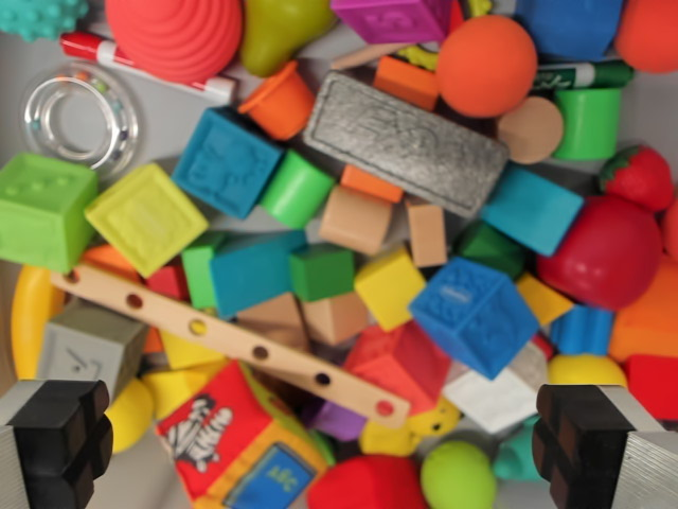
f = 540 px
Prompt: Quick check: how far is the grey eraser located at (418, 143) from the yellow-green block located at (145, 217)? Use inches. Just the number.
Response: 7.4

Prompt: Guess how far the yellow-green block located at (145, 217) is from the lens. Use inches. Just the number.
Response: 14.3

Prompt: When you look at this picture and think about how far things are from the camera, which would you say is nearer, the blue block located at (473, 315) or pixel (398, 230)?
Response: blue block located at (473, 315)

